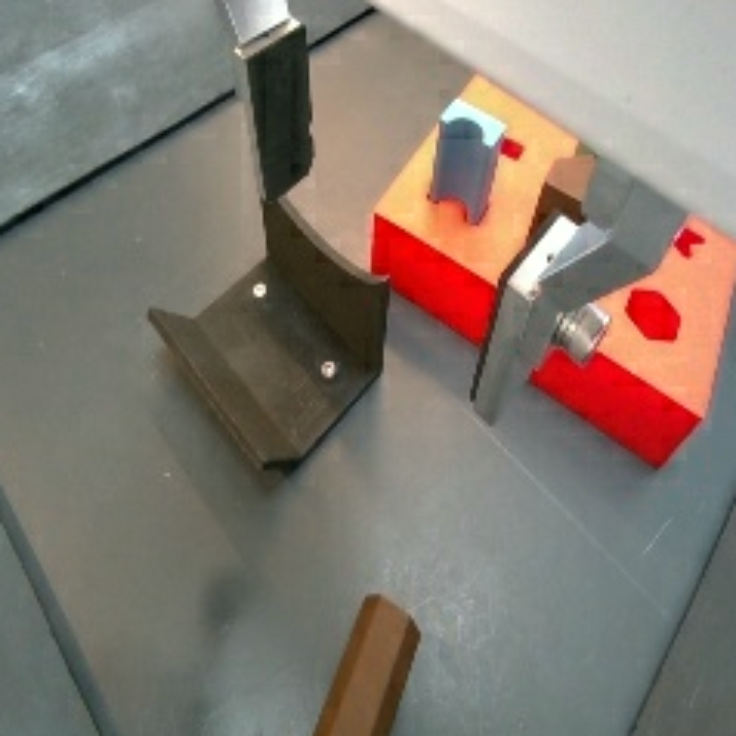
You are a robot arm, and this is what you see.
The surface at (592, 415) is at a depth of 0.330 metres.
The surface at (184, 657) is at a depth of 0.258 metres.
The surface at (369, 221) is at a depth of 0.414 metres.
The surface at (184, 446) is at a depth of 0.312 metres.
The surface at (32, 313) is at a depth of 0.354 metres.
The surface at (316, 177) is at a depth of 0.436 metres.
